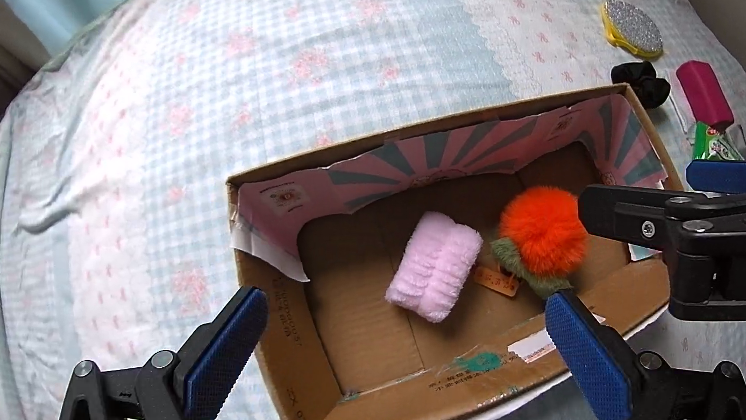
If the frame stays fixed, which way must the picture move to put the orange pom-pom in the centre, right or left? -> left
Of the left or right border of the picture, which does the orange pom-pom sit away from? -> left
